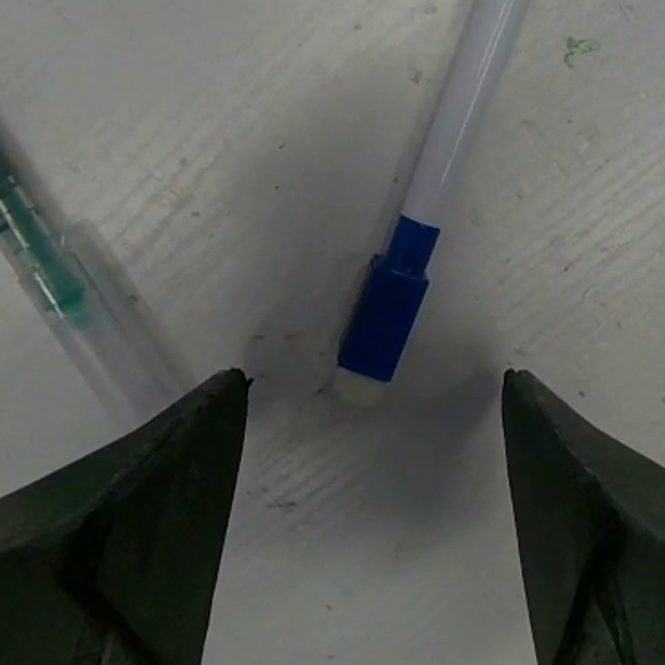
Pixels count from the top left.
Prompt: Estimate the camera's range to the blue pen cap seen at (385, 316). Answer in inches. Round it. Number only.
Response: 6

